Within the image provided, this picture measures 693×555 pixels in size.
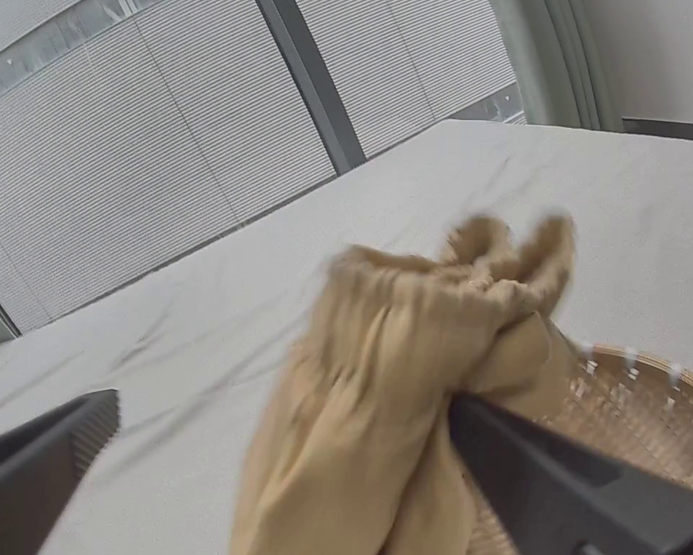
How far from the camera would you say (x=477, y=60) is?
1138 millimetres

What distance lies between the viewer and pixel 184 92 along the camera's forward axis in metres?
0.998

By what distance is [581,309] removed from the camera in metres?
0.372

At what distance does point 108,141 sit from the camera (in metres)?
0.973

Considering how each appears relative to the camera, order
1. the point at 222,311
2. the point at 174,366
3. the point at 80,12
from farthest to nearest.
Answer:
the point at 80,12 > the point at 222,311 > the point at 174,366

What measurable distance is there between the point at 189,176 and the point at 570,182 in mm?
1044

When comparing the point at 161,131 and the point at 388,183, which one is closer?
the point at 388,183

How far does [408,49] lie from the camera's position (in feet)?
3.479

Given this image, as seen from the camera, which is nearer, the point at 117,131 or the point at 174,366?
the point at 174,366

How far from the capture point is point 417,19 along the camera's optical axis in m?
1.027

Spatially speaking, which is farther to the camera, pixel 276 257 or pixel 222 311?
pixel 276 257

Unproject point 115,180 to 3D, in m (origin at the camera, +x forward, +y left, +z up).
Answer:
(1.025, 0.742, 0.295)

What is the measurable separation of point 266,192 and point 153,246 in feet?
1.408

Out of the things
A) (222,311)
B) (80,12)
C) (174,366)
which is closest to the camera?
(174,366)

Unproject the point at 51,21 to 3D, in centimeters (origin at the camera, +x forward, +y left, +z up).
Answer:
(75.5, 91.8, 78.3)

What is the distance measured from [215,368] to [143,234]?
2.650 ft

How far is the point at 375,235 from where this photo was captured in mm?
689

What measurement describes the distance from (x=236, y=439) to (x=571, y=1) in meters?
1.570

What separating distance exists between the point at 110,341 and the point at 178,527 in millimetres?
544

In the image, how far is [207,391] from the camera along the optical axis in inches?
19.12

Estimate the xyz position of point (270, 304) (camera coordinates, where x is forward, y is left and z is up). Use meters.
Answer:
(0.627, 0.128, -0.047)

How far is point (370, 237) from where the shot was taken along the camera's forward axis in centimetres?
69.1

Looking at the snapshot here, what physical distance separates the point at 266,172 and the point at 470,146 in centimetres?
64.9
